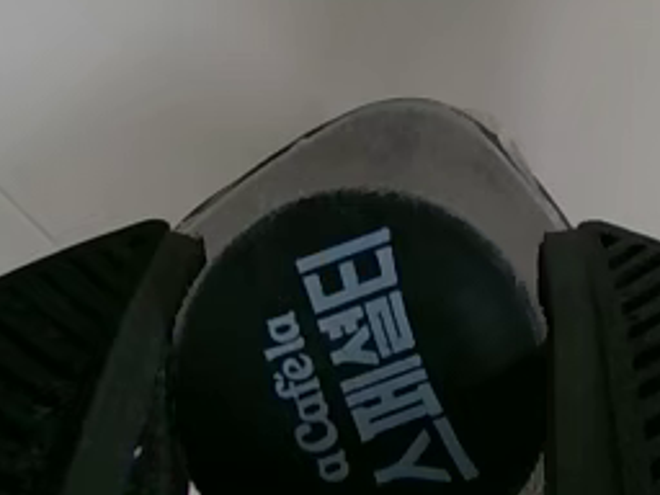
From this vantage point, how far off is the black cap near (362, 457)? 10.7 cm.
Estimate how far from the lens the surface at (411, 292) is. 10.4 cm.
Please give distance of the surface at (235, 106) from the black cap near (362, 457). 18.0 cm.
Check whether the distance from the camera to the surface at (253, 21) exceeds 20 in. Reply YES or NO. NO.
